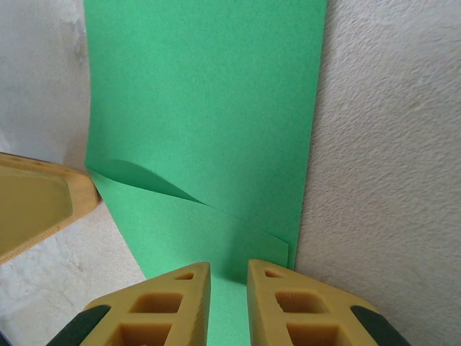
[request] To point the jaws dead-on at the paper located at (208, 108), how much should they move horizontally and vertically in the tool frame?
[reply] Left 0.007 m and up 0.050 m.
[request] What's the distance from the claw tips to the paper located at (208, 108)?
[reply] 0.054 m.
